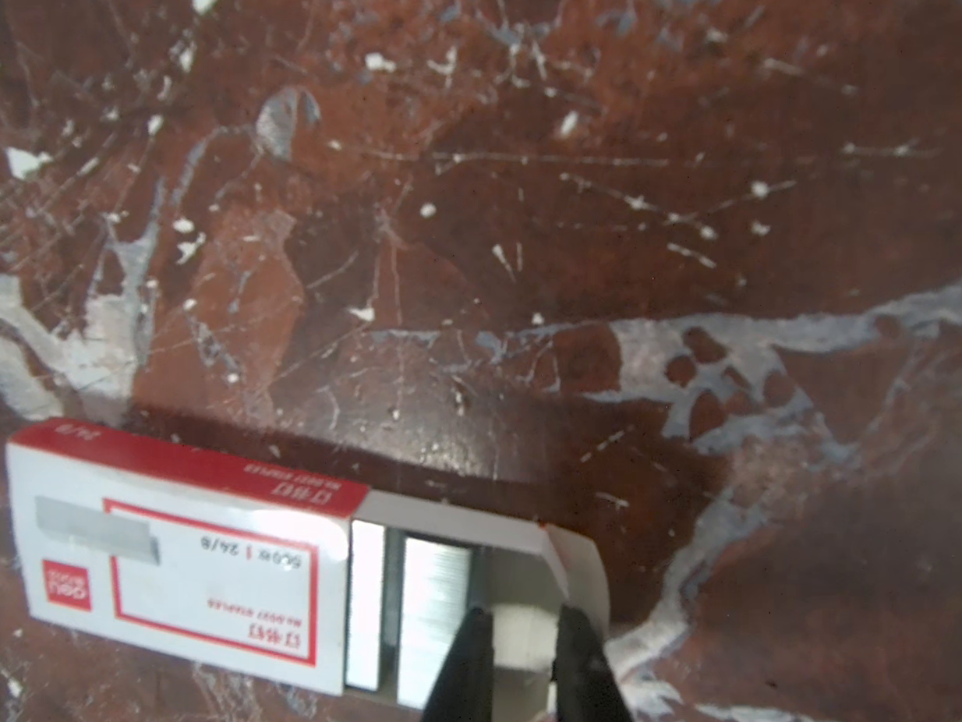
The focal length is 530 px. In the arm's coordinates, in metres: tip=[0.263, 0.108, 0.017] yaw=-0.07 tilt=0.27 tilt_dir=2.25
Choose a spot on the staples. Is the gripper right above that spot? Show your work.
Staples: at (430, 614)
Spot straight below the gripper: (512, 632)
Offset right in the image ~ -0.015 m
Offset up in the image ~ 0.002 m
Image right, in the arm's axes = (cos(yaw), sin(yaw)) = (cos(-0.07), sin(-0.07)) = (0.998, -0.070)
Image up, in the arm's axes = (-sin(yaw), cos(yaw)) = (0.070, 0.998)
Move = offset right * image right + offset up * image up = -0.015 * (0.998, -0.070) + 0.002 * (0.070, 0.998) = (-0.015, 0.003) m
Goal = tip + move = (0.263, 0.108) + (-0.015, 0.003) = (0.248, 0.111) m
Distance to move = sqrt((-0.015)**2 + 0.003**2) = 0.015 m
Lined up (within 0.02 m)? 0.015 < 0.02, so yes
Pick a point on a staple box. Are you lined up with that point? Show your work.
Staple box: at (178, 550)
Spot straight below the gripper: (512, 632)
Offset right in the image ~ -0.063 m
Offset up in the image ~ 0.011 m
Image right, in the arm's axes = (cos(yaw), sin(yaw)) = (cos(-0.07), sin(-0.07)) = (0.998, -0.070)
Image up, in the arm's axes = (-sin(yaw), cos(yaw)) = (0.070, 0.998)
Move = offset right * image right + offset up * image up = -0.063 * (0.998, -0.070) + 0.011 * (0.070, 0.998) = (-0.062, 0.015) m
Goal = tip + move = (0.263, 0.108) + (-0.062, 0.015) = (0.201, 0.123) m
Distance to move = sqrt((-0.062)**2 + 0.015**2) = 0.064 m
Lined up (within 0.02 m)? 0.064 >= 0.02, so no
